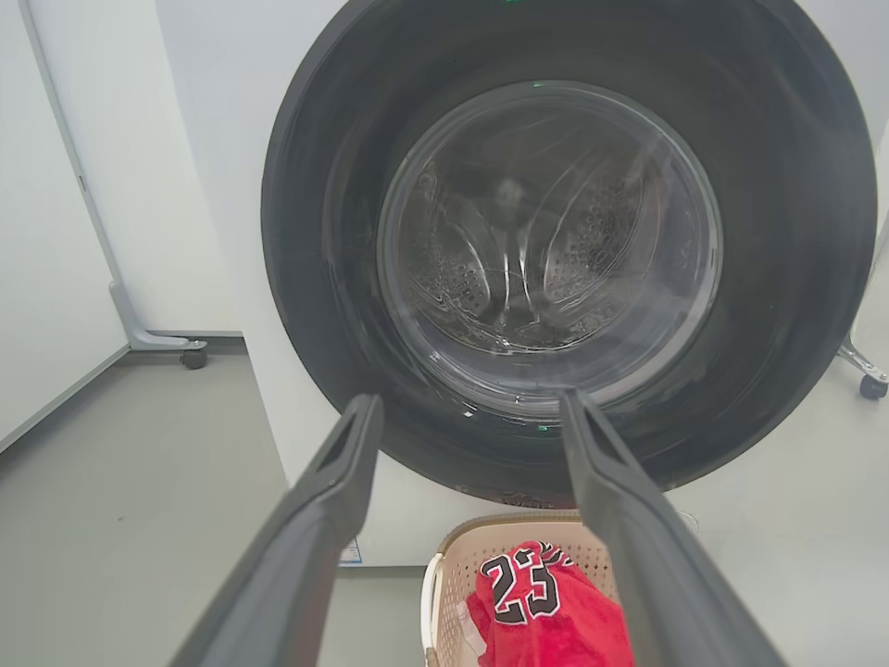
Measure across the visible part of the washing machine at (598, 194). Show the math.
True size ≈ 49.4 cm
Endpoints: (236, 297), (865, 119)
Size in the image = √((865 − 236)² + (297 − 119)²) = 654 px
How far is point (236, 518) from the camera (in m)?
0.687
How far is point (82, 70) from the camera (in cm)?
73.8
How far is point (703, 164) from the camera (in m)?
0.328
